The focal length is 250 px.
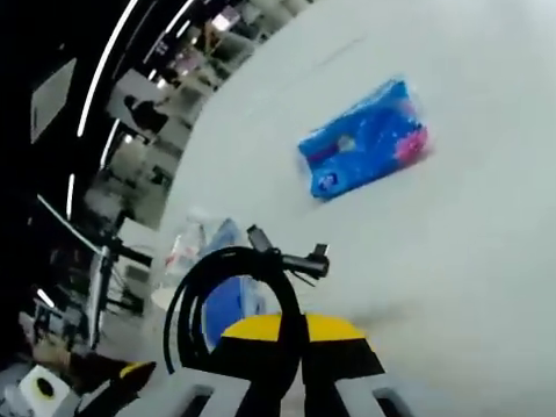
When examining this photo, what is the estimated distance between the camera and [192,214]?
1.285 ft

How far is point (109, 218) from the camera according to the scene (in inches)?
171.60

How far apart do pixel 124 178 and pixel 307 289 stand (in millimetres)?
5227

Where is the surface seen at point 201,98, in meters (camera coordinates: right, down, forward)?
(-0.929, -1.303, 2.619)

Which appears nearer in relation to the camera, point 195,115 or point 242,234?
point 242,234

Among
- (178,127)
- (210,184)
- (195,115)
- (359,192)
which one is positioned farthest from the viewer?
(178,127)

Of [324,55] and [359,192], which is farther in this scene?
[324,55]

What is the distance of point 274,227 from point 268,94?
34.3 centimetres

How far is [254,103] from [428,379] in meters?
0.576

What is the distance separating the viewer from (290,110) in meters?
0.380

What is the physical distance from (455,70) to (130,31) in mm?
5426

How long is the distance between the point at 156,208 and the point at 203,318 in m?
4.485

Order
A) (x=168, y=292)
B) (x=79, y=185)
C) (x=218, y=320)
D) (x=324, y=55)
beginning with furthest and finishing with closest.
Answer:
(x=79, y=185), (x=324, y=55), (x=168, y=292), (x=218, y=320)

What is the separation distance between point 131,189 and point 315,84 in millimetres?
5144

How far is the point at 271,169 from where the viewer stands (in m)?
0.346

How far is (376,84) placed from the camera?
0.828 feet

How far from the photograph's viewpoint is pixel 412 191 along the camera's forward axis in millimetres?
173

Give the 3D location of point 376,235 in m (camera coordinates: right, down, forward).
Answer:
(0.078, 0.022, 0.184)

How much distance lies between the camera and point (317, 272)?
108 mm

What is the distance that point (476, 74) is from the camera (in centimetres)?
14.9

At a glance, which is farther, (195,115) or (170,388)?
(195,115)

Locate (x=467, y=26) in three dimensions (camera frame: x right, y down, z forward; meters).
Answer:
(0.228, -0.218, 0.165)

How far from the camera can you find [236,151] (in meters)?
0.478
